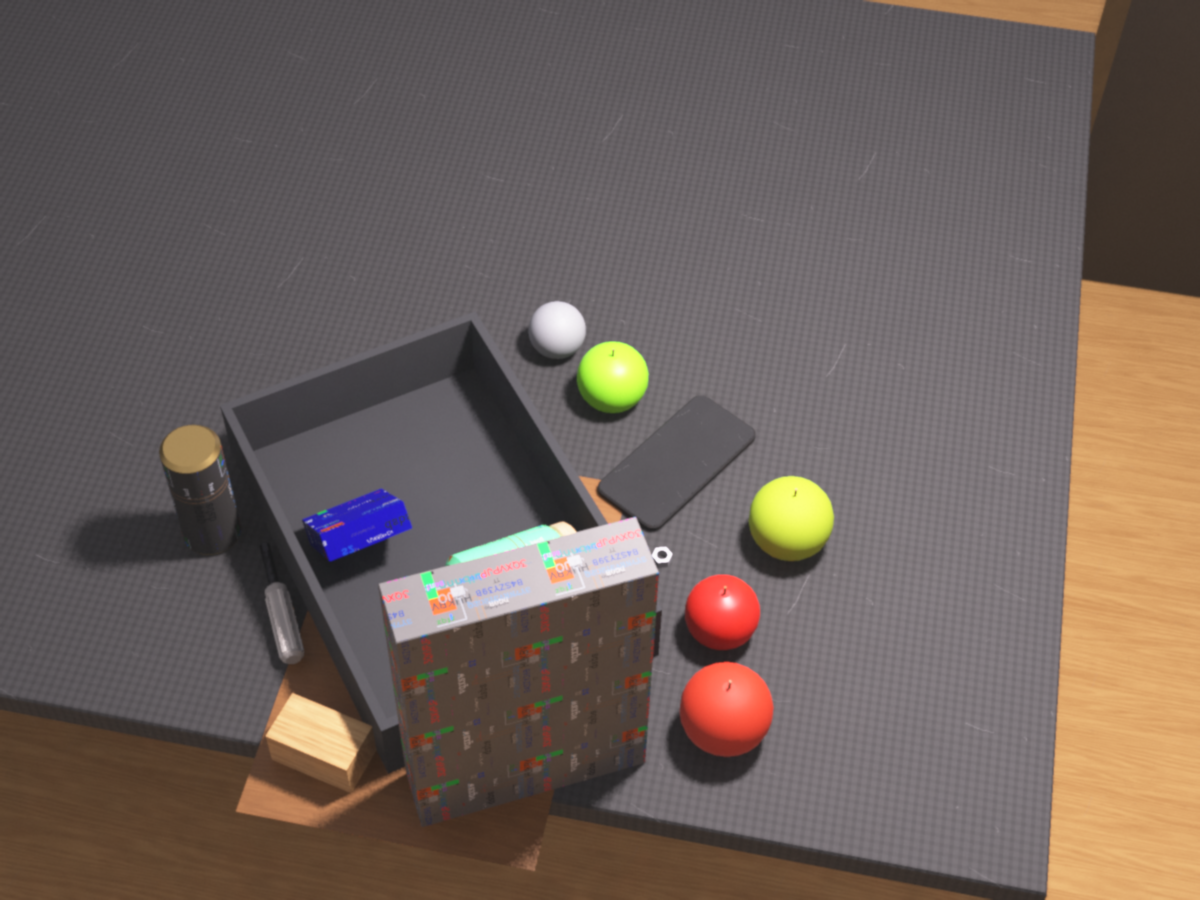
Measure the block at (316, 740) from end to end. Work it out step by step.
Real size ≈ 8.6 cm
Edge pixels: (274, 722), (368, 762)
Apparent size = √((368 - 274)² + (762 - 722)²) = 102 px
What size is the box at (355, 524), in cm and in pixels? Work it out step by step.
Real size ≈ 9.0 cm
Edge pixels: (310, 542), (404, 505)
Apparent size = √((404 - 310)² + (542 - 505)²) = 101 px
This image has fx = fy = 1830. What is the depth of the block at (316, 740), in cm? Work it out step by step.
Depth = focal length × real size / apparent size = 1830 × 8.6 / 102 = 154.3 cm
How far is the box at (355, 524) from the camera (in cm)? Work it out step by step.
Depth = focal length × real size / apparent size = 1830 × 9.0 / 101 = 163.1 cm
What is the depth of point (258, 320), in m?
1.86
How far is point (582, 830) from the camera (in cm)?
218.2
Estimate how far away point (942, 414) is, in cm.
179.9
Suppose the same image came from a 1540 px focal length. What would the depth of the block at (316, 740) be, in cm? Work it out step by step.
Depth = focal length × real size / apparent size = 1540 × 8.6 / 102 = 129.8 cm
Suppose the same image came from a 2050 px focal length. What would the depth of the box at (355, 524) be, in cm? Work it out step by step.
Depth = focal length × real size / apparent size = 2050 × 9.0 / 101 = 182.7 cm
